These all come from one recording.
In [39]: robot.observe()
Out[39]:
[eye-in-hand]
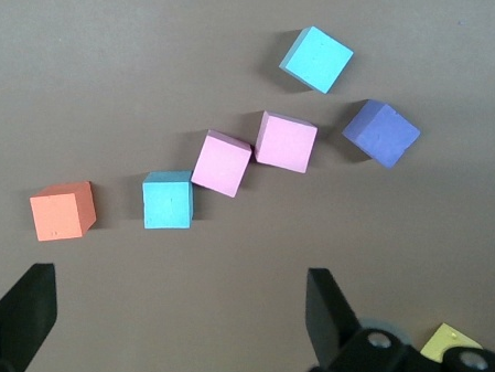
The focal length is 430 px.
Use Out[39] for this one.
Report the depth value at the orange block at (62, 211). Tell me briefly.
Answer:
Roughly 21.6 in.
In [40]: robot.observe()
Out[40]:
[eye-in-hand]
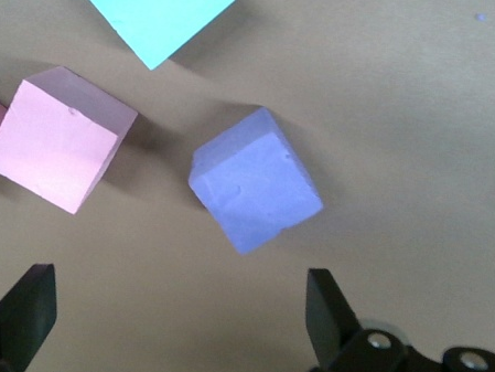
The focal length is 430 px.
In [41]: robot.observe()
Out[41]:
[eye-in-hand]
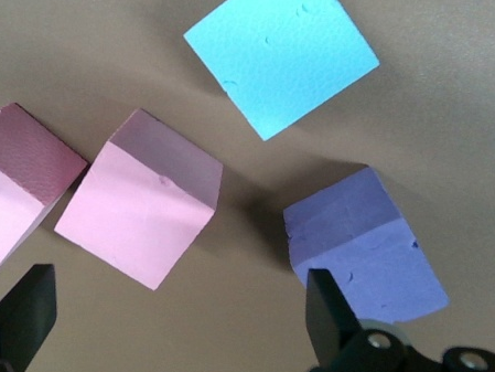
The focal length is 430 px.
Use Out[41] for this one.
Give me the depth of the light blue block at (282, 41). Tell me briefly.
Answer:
About 7.0 in from the camera.
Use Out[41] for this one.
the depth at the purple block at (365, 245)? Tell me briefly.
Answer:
About 8.2 in from the camera.
